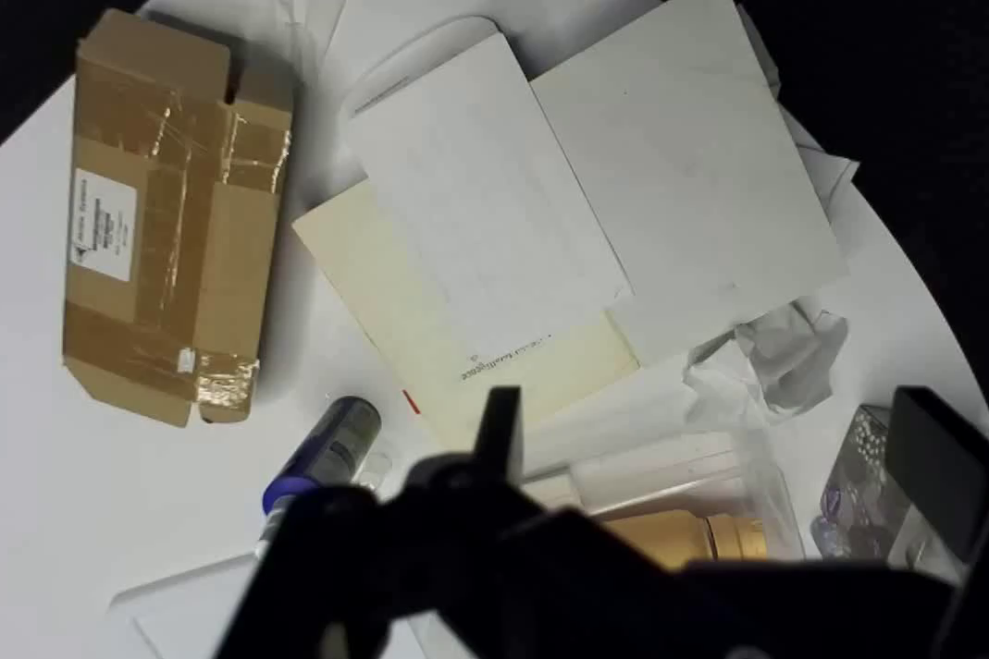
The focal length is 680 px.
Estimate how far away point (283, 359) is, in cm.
61.1
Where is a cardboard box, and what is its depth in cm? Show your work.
Pixel: (181, 151)
Endpoints: (71, 214), (276, 225)
Span in pixels = √((276 - 71)² + (225 - 214)²) = 205 px
Real span ≈ 15.7 cm
Distance = focal length × real span / span in pixels = 680 × 15.7 / 205 = 52.1 cm
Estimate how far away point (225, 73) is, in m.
0.486
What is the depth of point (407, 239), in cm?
52.3
